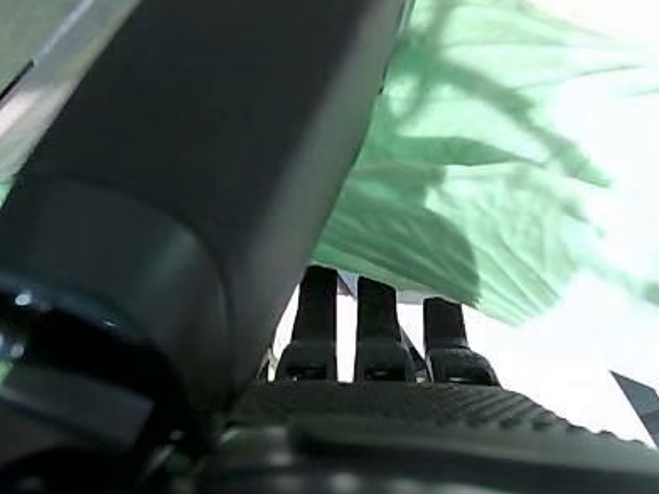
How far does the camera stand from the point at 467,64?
0.488ft

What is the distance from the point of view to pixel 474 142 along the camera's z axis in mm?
151

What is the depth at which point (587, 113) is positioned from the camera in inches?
5.80

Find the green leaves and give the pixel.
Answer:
[563, 201]

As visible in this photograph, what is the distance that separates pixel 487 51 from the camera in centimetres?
14.8

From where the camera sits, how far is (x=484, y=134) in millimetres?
151

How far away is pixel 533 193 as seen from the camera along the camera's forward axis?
0.487 feet

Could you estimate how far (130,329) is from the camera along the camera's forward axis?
1.98 inches

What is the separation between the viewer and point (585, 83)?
0.479ft
